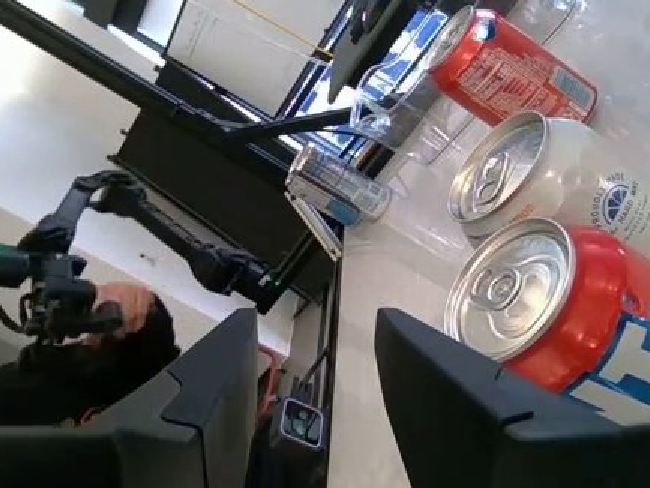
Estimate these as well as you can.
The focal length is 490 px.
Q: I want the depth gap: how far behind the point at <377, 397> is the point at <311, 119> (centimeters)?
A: 30.0 cm
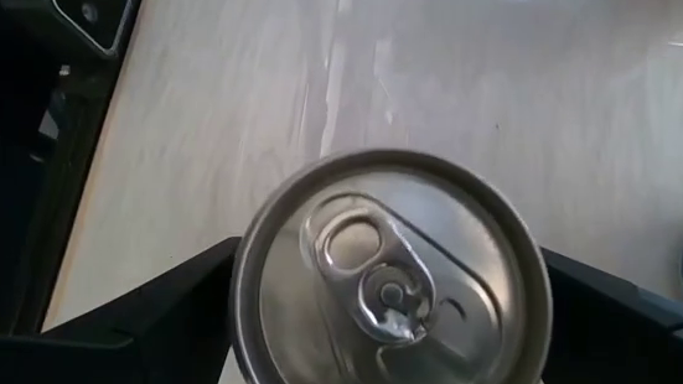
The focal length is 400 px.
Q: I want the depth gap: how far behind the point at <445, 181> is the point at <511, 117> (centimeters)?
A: 12.6 cm
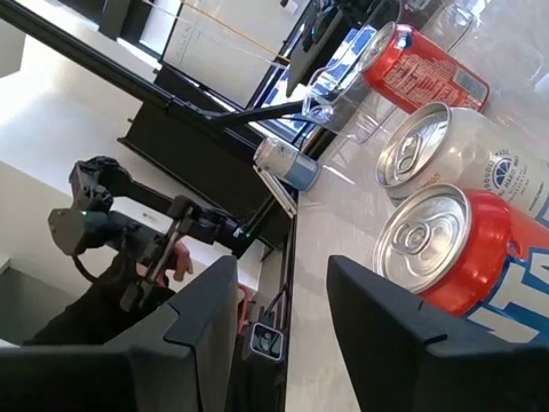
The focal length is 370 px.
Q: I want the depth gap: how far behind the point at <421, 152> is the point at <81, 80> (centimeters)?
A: 300.0 cm
